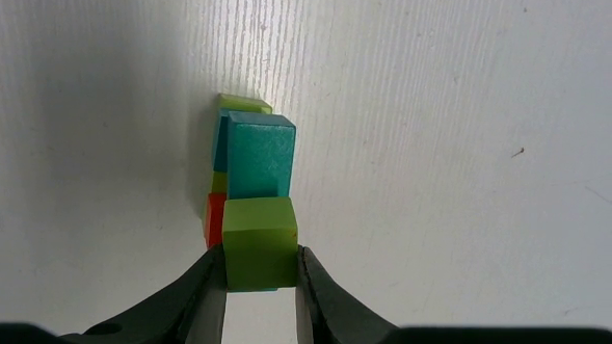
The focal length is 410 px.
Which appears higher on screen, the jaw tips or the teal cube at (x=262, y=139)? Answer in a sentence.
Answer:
In the picture, the teal cube at (x=262, y=139) appears higher than the jaw tips.
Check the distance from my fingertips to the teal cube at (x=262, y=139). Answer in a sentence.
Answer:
Right now, the teal cube at (x=262, y=139) is 4.4 cm from the gripper tips.
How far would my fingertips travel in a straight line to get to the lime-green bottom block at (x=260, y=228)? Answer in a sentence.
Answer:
The distance separating the lime-green bottom block at (x=260, y=228) from the fingertips is 1.8 cm.
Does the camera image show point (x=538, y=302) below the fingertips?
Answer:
Yes.
